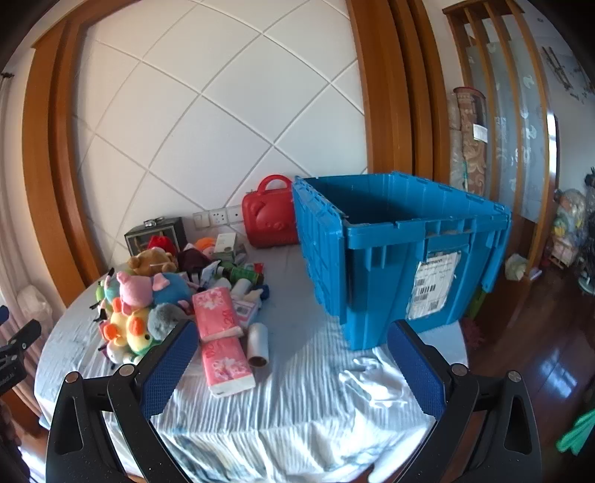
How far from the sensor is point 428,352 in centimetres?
7.5

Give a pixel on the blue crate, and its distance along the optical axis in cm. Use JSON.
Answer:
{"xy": [405, 260], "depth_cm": 34.3}

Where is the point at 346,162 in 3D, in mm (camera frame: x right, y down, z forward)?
(257, -443, 1038)

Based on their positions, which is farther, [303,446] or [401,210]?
[401,210]

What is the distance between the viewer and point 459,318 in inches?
18.44

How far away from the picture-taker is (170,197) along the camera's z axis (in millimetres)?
954

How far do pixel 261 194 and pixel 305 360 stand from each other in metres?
0.67

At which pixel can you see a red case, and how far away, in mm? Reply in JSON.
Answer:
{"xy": [270, 217], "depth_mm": 914}

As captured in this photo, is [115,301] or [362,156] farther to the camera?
[362,156]

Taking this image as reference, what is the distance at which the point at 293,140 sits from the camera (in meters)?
0.96

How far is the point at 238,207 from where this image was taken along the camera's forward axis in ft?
3.39

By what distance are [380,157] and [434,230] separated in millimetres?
775

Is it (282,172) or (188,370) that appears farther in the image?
(282,172)

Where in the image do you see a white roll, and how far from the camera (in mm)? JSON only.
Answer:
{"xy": [259, 344], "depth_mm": 458}

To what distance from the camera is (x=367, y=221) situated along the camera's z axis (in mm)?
880

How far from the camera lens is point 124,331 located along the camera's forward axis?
0.42 meters

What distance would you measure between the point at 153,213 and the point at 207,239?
1.122 ft

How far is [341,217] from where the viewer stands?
0.31 meters

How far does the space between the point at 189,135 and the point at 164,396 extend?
1.07 m

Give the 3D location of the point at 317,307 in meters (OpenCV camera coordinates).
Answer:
(0.067, 0.146, 0.616)
